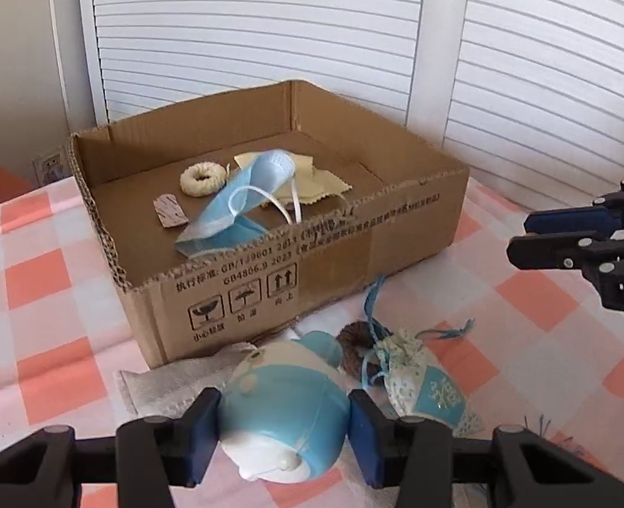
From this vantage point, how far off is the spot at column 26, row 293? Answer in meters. ~0.304 meters
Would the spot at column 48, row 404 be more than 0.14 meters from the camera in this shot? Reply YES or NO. YES
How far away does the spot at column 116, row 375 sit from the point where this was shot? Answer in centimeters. ~23.7 centimeters
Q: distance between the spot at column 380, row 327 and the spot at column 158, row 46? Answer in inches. ~28.4 inches
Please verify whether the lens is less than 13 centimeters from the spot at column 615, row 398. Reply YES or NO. NO
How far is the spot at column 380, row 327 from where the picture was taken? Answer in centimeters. ~27.7 centimeters
